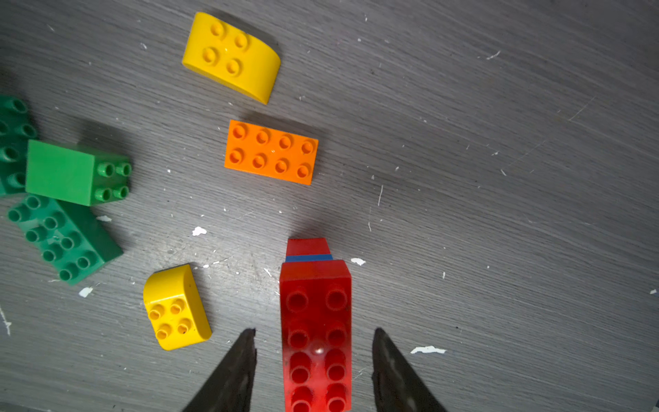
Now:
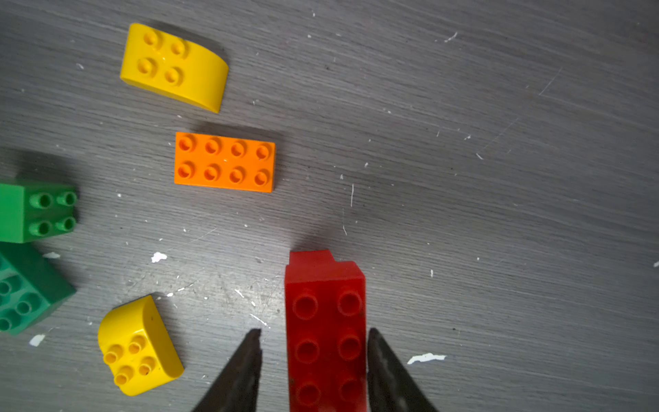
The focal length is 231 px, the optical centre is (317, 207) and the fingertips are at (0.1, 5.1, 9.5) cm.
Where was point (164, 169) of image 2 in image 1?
[211, 152]
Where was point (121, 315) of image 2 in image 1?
[164, 279]
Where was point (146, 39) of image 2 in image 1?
[212, 30]
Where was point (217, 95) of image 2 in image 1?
[268, 88]
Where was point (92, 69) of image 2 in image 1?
[154, 50]
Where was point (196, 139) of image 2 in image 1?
[249, 129]
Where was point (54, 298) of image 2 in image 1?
[107, 257]
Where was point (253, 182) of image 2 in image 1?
[295, 174]
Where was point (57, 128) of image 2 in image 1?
[118, 102]
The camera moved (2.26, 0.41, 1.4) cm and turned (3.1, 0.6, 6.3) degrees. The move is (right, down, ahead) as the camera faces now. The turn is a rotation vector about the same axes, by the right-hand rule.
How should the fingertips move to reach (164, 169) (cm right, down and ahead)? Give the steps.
Match in image 1: (211, 152)
Lens distortion: small
Corrected for the turn = (211, 152) rotated by (-3.1, -0.6, -6.3) degrees = (204, 177)
Shift in x = 204 - 164 = 40 px
Pixels from centre = 204 - 317 = -113 px
Depth = (focal length * move right - pixels from centre * move ahead) / shift = (231 * 2.26 - (-113) * 1.4) / 40 = (522.06 - (-158.2)) / 40 = 680.26 / 40 = 17.0 cm
Right of the camera ~ -11.3 cm
Down from the camera ~ -2.6 cm
Offset = (right, down, depth) - fingertips = (-11.3, -2.6, 17.0) - (0.1, 5.1, 9.5) = (-11.4, -7.7, 7.5) cm
Between the fingers? no
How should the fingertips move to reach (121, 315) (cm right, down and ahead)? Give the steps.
Match in image 1: (164, 279)
Lens distortion: small
Corrected for the turn = (164, 279) rotated by (-3.1, -0.6, -6.3) degrees = (167, 311)
Shift in x = 167 - 121 = 46 px
Pixels from centre = 167 - 317 = -150 px
Depth = (focal length * move right - pixels from centre * move ahead) / shift = (231 * 2.26 - (-150) * 1.4) / 46 = (522.06 - (-210)) / 46 = 732.06 / 46 = 15.9 cm
Right of the camera ~ -13.5 cm
Down from the camera ~ 6.9 cm
Offset = (right, down, depth) - fingertips = (-13.5, 6.9, 15.9) - (0.1, 5.1, 9.5) = (-13.6, 1.8, 6.4) cm
Between the fingers? no
